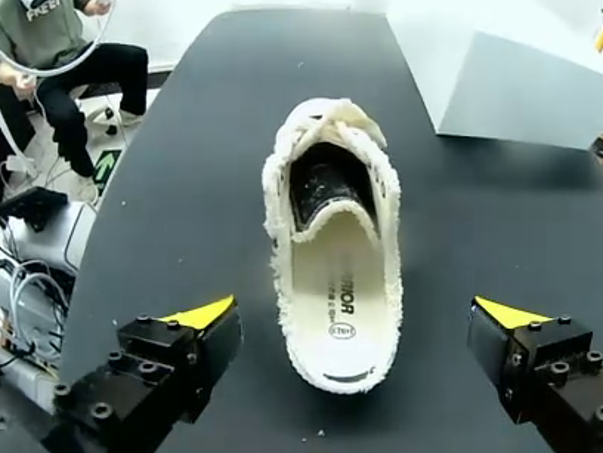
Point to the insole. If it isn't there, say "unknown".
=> (334, 320)
